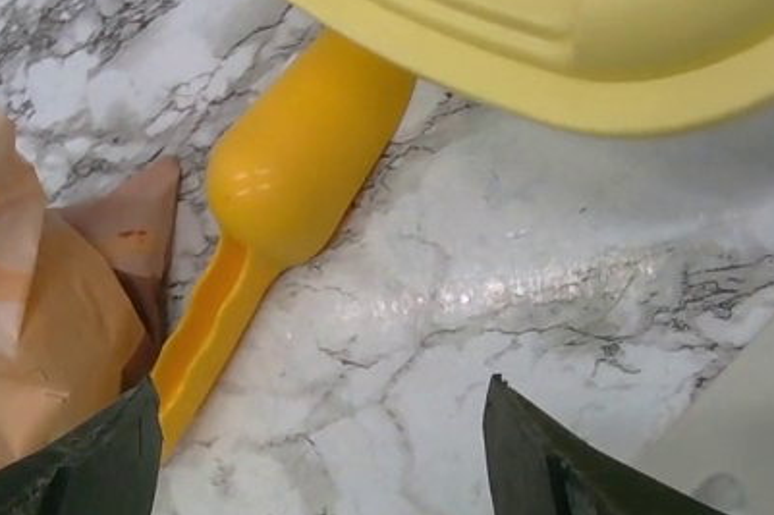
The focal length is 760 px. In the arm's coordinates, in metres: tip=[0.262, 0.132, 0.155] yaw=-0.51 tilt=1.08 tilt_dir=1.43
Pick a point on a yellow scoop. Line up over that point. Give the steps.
Yellow scoop: at (284, 176)
Going straight down, the gripper lands at: (559, 390)
Error right in the picture: about -0.090 m
Error up in the picture: about 0.081 m
Picture right, in the arm's axes = (cos(yaw), sin(yaw)) = (cos(-0.51), sin(-0.51)) = (0.873, -0.488)
Picture up, in the arm's axes = (-sin(yaw), cos(yaw)) = (0.488, 0.873)
Move = error right * picture right + error up * picture up = -0.090 * (0.873, -0.488) + 0.081 * (0.488, 0.873) = (-0.039, 0.115) m
New position = tip + move = (0.262, 0.132) + (-0.039, 0.115) = (0.223, 0.247) m
Length of the move = sqrt((-0.039)^2 + 0.115^2) = 0.121 m
Lined up to begin with (within 0.02 m)? 0.121 >= 0.02, so no
